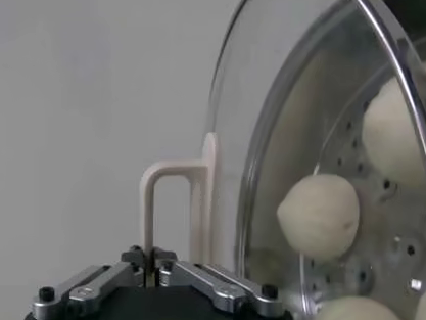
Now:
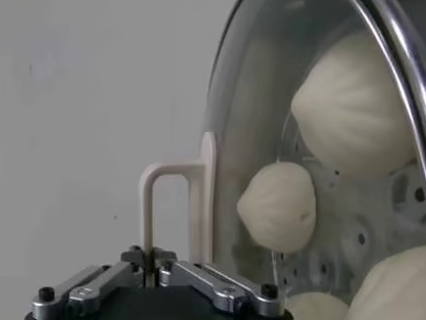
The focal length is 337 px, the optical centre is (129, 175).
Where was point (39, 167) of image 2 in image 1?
[72, 159]
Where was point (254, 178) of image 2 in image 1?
[295, 186]
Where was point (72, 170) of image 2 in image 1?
[103, 165]
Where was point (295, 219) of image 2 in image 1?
[339, 227]
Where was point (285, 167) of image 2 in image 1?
[329, 178]
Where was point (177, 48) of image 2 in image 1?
[217, 59]
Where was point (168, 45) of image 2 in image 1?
[209, 55]
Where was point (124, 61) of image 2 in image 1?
[165, 66]
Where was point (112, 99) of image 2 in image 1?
[150, 101]
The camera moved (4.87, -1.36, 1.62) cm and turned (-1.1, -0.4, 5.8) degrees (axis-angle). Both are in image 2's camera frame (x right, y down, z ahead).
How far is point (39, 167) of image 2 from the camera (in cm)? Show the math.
In image 1: (72, 159)
Lens distortion: small
With the camera's turn undone = (72, 159) rotated by (1.1, 0.4, -5.8) degrees = (73, 158)
Parallax in x = 73 - 39 = 34 px
Pixels from centre = 73 - 129 = -56 px
Depth = (focal length × move right - pixels from centre × move ahead) / parallax = (337 × 4.87 - (-56) × 1.62) / 34 = (1641.19 - (-90.72)) / 34 = 1731.91 / 34 = 50.9 cm
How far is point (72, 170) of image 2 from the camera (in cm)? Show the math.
In image 1: (103, 165)
Lens distortion: small
With the camera's turn undone = (103, 165) rotated by (1.1, 0.4, -5.8) degrees = (104, 161)
Parallax in x = 104 - 72 = 32 px
Pixels from centre = 104 - 129 = -25 px
Depth = (focal length × move right - pixels from centre × move ahead) / parallax = (337 × 4.87 - (-25) × 1.62) / 32 = (1641.19 - (-40.5)) / 32 = 1681.69 / 32 = 52.6 cm
